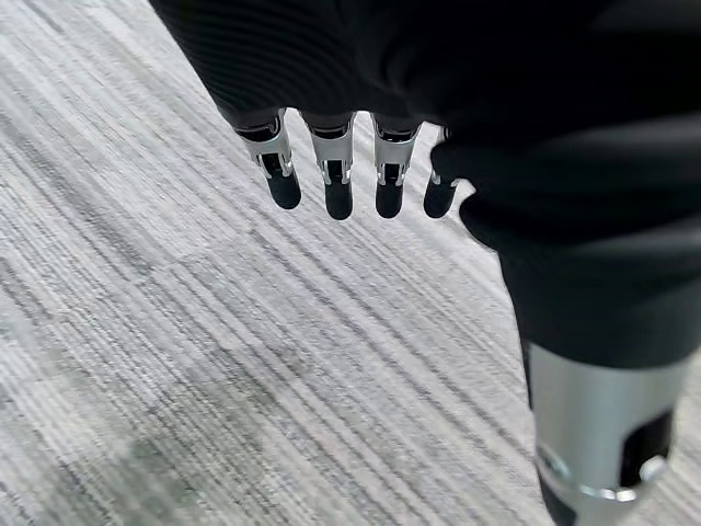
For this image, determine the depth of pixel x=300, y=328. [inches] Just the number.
14.2

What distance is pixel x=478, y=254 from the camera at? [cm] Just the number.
64.4

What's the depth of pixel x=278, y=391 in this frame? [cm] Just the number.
30.4

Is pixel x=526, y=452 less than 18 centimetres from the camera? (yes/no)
No

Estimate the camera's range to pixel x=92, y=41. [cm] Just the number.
51.4

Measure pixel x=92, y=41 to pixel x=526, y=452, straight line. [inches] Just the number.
32.4

